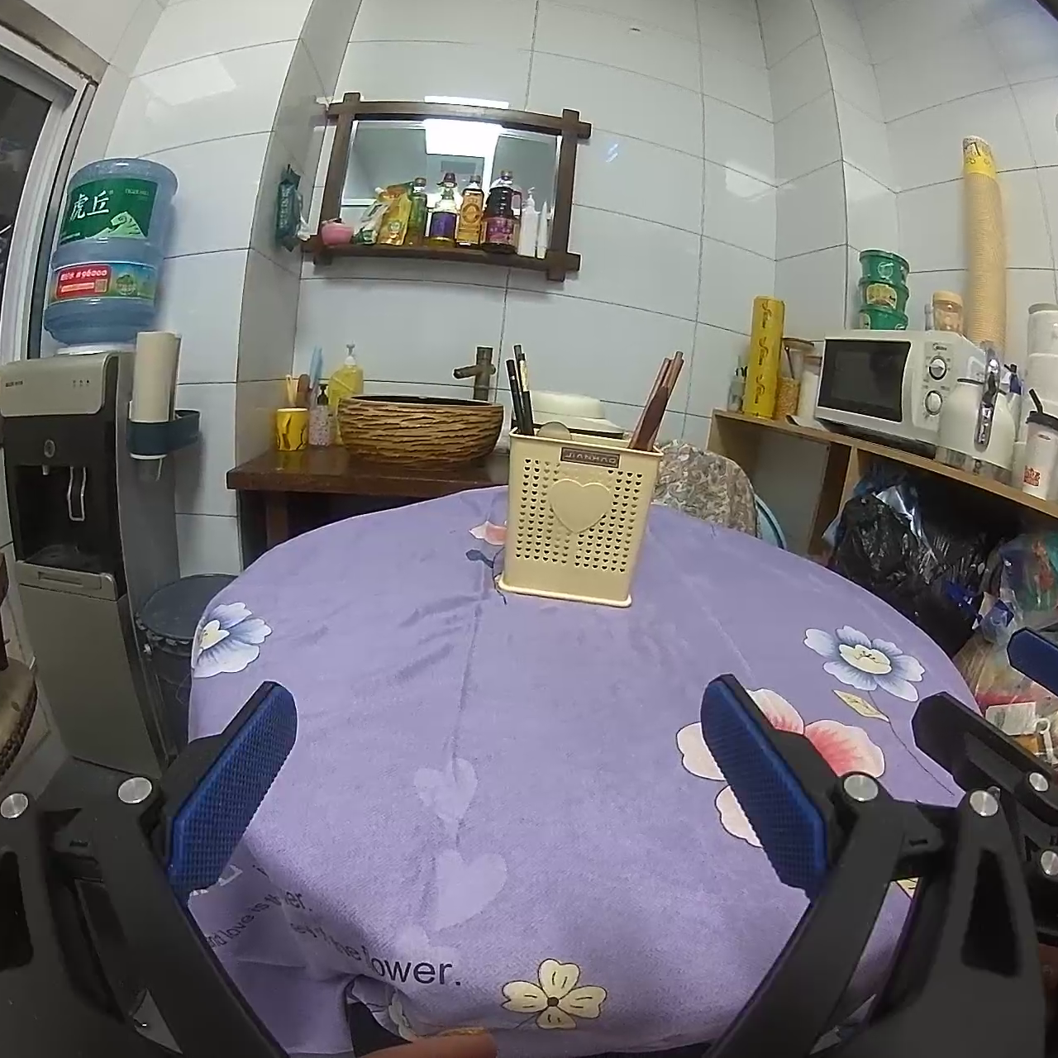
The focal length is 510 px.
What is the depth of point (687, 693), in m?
0.34
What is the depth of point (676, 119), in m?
1.14
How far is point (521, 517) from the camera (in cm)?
47.2
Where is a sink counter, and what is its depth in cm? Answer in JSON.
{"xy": [311, 474], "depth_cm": 95.2}
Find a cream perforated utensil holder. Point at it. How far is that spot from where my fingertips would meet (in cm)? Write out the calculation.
Where the fingertips would meet: pixel (496, 670), depth ≈ 13.1 cm
Cream perforated utensil holder: pixel (580, 522), depth ≈ 46.4 cm
Ahead = object depth − fingertip depth = 46.4 − 13.1 = 33.3 cm
Right of the fingertips ≈ 7.7 cm
Down from the fingertips ≈ -5.0 cm
Straight-line distance = √(ahead² + right² + down²) = √(33.3² + 7.7² + (-5.0)²) = 34.5 cm
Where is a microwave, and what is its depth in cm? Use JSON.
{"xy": [886, 388], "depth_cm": 84.0}
